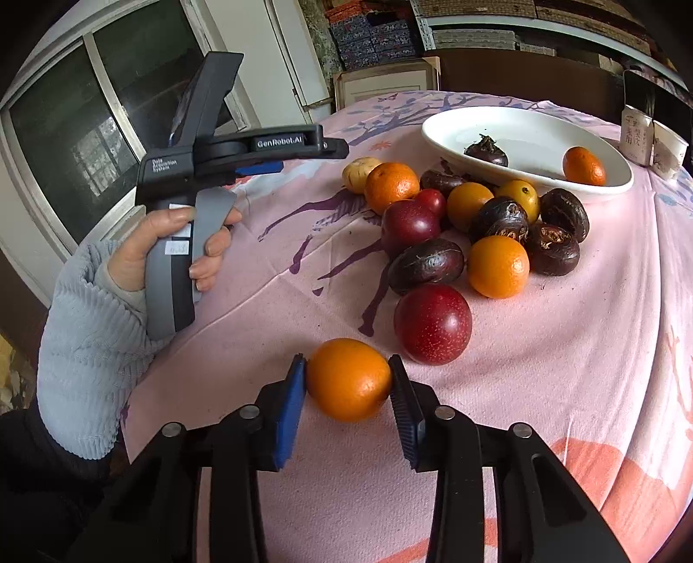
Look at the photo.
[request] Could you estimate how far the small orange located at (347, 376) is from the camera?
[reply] 10.2 cm
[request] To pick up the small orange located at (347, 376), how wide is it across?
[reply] 3.7 cm
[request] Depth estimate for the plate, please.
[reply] 24.1 cm
